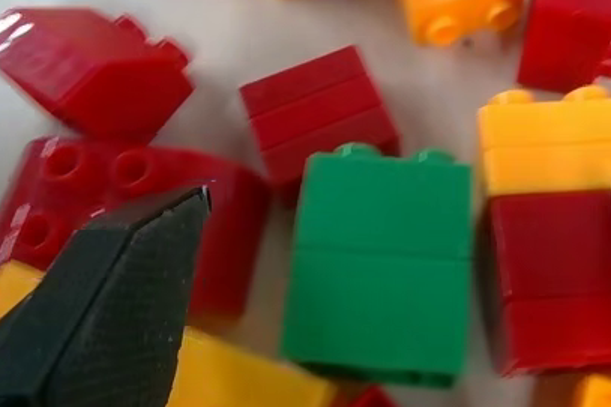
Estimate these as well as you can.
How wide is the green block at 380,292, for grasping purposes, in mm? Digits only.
31
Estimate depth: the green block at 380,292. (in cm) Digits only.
10.2
